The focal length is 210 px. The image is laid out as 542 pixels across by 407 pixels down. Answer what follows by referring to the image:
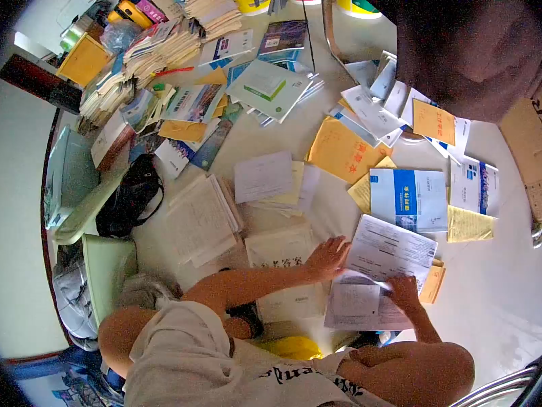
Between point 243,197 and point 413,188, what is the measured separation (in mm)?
567

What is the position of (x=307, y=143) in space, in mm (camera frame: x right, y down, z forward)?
(120, -199, 664)

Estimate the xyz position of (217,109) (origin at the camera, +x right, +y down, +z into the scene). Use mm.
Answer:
(-220, -381, 770)

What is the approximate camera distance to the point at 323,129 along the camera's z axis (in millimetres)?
663

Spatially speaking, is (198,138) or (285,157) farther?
(198,138)

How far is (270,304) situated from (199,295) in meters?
0.25

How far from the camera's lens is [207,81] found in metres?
0.81

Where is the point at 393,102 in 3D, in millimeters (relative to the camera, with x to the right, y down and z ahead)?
(419, -350, 564)

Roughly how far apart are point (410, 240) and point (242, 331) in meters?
0.64

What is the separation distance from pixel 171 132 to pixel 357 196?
0.80m

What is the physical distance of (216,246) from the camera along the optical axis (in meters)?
0.65

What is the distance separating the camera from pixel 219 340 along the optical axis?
0.818 feet

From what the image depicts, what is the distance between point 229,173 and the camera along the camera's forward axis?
0.71m

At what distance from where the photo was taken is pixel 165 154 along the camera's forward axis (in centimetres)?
80.7

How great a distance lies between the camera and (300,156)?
661mm

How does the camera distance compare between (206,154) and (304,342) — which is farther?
(206,154)

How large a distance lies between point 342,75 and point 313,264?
0.70 metres

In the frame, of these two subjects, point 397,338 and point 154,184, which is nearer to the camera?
point 397,338

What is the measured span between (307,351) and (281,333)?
0.11m

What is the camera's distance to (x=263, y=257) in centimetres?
64.4

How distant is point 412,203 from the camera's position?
0.56m
